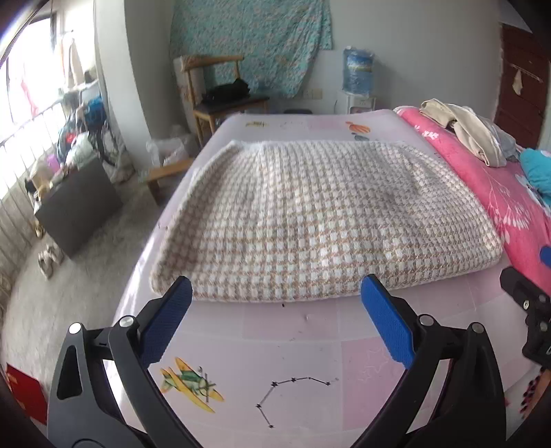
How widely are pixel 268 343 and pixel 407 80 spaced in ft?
7.247

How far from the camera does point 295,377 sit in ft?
0.500

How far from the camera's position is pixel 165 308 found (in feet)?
0.260

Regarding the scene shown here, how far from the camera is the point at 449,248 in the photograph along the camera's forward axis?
18.8 centimetres

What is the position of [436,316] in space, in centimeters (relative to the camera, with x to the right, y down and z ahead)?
(18.1, 10.9, 17.0)

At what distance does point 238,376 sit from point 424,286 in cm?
22.6

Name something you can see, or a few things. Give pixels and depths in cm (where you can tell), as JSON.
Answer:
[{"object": "folded beige-and-white houndstooth garment", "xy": [310, 221], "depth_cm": 22.8}, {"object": "wooden chair", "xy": [229, 105], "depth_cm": 102.3}, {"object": "pale pink printed bed sheet", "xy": [303, 348], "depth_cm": 17.2}, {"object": "dark board", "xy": [79, 207]}]

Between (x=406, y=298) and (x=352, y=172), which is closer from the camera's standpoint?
(x=406, y=298)

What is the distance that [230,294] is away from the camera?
19.4 cm

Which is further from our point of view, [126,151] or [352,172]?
[126,151]

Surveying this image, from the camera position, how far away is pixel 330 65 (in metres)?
1.381

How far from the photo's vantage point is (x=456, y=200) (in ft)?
0.769

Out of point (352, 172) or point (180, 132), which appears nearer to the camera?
point (352, 172)

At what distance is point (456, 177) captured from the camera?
0.843 feet

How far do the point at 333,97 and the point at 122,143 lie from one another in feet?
5.925

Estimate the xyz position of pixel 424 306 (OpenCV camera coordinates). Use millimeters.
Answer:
(167, 97, 183)

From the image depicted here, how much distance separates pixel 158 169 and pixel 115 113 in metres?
0.720

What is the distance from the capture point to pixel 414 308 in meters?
0.183
